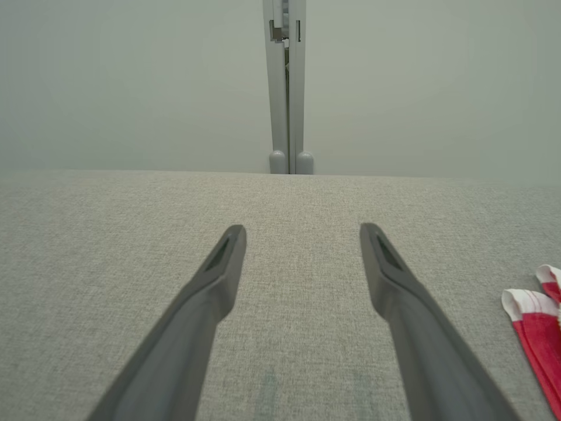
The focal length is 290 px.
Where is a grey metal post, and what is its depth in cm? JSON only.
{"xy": [285, 88], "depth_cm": 60.8}
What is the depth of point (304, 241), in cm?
24.3
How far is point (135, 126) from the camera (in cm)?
67.9
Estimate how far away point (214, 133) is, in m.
0.674
